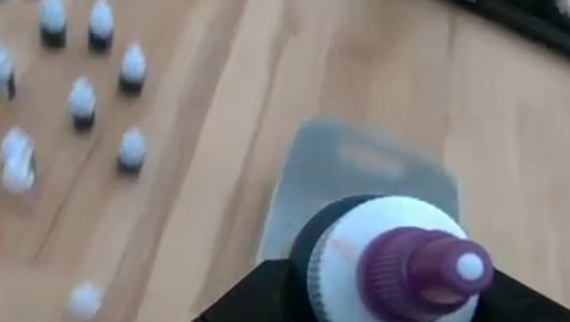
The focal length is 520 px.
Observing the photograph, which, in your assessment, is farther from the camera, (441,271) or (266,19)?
(266,19)

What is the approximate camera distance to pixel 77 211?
372 millimetres

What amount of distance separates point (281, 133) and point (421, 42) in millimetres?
235

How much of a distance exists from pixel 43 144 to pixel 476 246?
37.7cm

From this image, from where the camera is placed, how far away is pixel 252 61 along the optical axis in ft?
1.623

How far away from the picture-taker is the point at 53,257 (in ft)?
1.155

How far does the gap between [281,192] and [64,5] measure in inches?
9.47

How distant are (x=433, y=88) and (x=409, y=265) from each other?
522 millimetres

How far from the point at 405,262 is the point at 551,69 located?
2.274 ft

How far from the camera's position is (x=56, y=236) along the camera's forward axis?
35.9 cm

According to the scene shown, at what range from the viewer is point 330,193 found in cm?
42.6

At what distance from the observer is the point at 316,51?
1.737ft

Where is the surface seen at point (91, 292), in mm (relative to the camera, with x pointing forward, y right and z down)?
(349, -127, 87)

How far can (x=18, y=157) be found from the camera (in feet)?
1.170

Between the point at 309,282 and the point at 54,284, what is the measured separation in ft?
1.000

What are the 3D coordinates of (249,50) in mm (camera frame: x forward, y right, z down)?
(500, -33, -104)

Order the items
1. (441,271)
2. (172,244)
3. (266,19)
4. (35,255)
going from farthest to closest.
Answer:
(266,19), (172,244), (35,255), (441,271)

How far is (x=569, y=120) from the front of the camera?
0.626 metres

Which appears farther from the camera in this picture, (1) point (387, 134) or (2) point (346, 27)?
(2) point (346, 27)

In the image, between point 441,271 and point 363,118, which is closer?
point 441,271

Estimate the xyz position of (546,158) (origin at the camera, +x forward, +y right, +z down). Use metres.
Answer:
(0.577, 0.301, -0.003)

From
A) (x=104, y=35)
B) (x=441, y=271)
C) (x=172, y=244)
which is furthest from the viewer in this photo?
(x=104, y=35)

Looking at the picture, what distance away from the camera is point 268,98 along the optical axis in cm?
47.9
